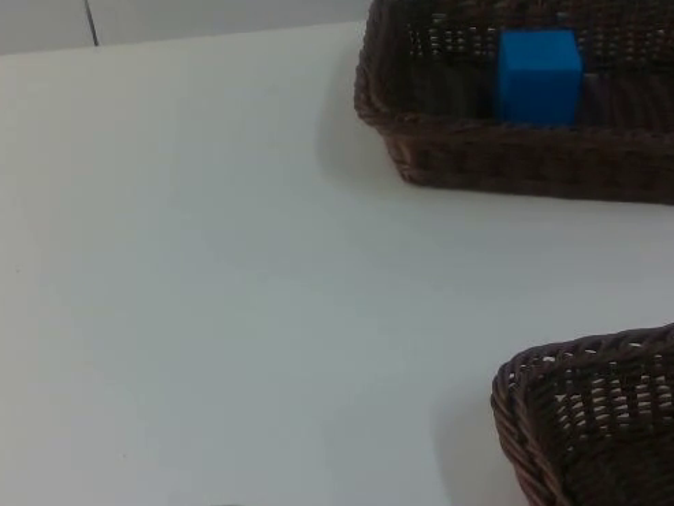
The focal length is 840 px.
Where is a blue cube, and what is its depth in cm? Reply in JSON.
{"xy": [540, 73], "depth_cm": 57.3}
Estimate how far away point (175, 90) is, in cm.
69.9
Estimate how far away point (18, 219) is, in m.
0.60
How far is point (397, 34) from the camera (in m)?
0.65
